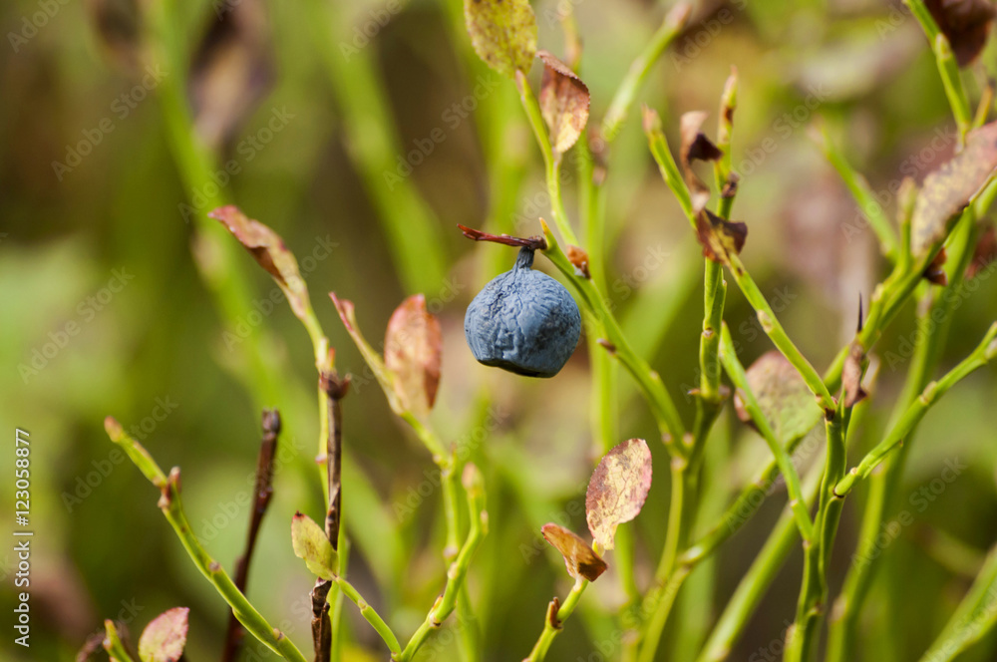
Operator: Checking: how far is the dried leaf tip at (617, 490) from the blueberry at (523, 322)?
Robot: 1.2 centimetres.
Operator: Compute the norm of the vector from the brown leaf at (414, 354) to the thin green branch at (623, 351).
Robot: 1.6 centimetres.
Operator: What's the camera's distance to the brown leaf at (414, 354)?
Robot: 7.7 centimetres.
